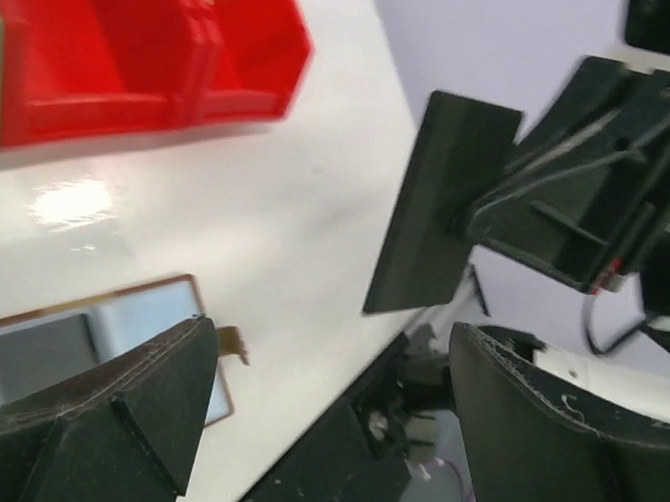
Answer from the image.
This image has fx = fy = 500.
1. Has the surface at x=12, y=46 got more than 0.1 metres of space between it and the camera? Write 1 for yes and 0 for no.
1
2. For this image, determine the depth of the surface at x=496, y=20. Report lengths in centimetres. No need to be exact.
67 centimetres
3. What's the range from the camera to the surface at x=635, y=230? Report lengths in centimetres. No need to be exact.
22 centimetres
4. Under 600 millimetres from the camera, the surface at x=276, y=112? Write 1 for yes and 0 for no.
1
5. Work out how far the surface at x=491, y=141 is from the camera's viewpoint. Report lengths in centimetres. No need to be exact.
18 centimetres
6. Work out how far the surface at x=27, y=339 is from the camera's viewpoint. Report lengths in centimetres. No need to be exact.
26 centimetres
